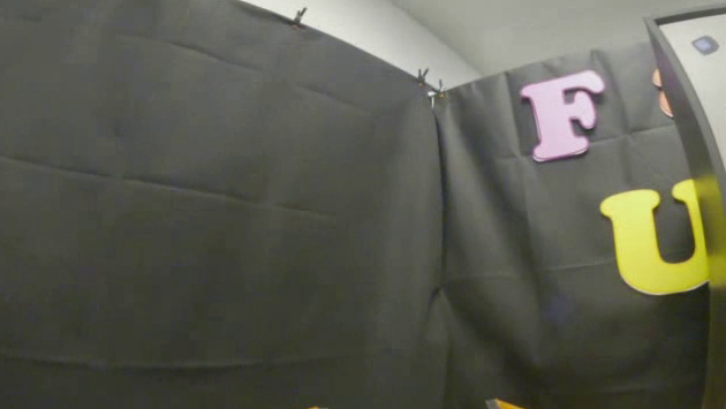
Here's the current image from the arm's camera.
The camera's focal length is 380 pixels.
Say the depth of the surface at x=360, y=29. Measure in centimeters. Around 174.0cm
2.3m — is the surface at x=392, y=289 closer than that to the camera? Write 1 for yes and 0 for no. 1
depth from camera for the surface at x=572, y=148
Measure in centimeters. Around 97.2cm
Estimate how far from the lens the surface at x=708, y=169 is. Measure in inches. Around 14.7in
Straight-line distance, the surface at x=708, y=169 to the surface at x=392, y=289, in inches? Around 32.7in
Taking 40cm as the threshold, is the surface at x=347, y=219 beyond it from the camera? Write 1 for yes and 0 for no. 1
